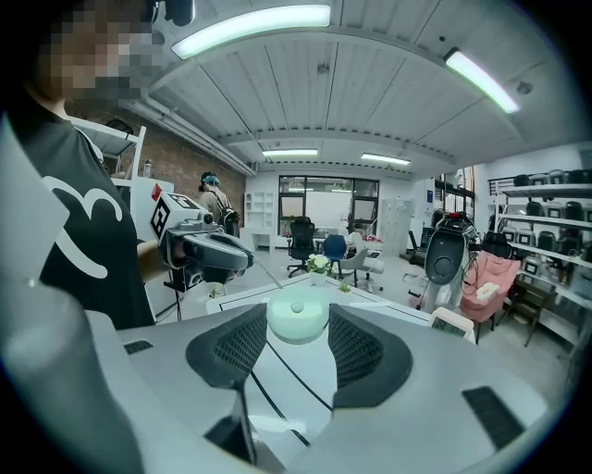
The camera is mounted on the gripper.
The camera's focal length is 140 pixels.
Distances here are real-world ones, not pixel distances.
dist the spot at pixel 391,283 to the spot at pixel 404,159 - 2.68 m
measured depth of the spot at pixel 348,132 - 2.32 m
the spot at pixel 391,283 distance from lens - 2.19 m
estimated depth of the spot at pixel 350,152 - 3.21 m
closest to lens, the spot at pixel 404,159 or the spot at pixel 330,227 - the spot at pixel 404,159
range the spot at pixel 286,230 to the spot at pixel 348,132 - 3.38 m
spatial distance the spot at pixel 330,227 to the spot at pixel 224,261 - 4.53 m
